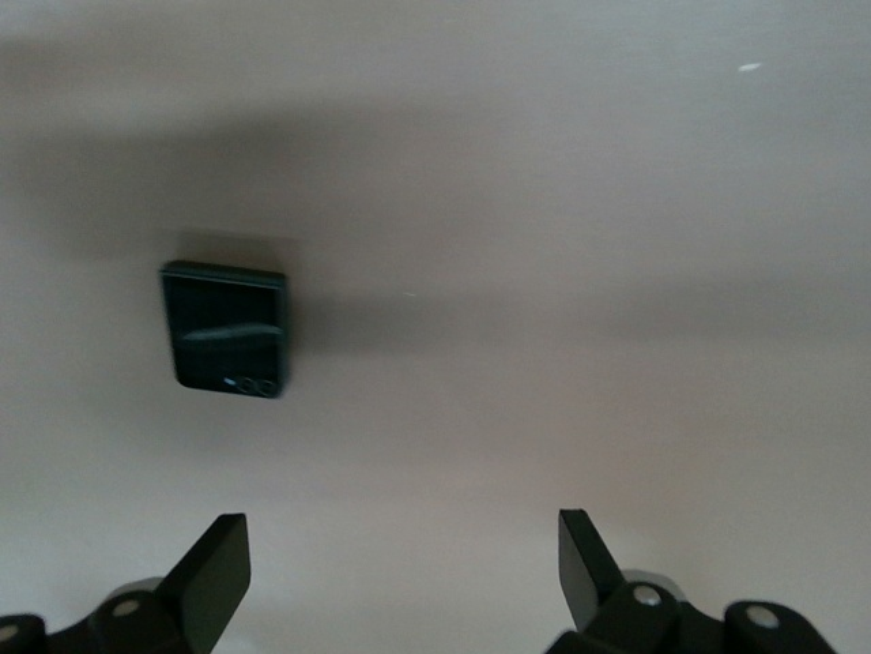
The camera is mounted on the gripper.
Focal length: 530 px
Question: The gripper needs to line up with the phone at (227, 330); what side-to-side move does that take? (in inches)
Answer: Left by 4.5 in

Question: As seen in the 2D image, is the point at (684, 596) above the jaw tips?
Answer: No

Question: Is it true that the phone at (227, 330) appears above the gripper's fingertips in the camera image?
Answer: Yes

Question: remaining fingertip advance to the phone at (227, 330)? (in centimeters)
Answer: 15.7 cm

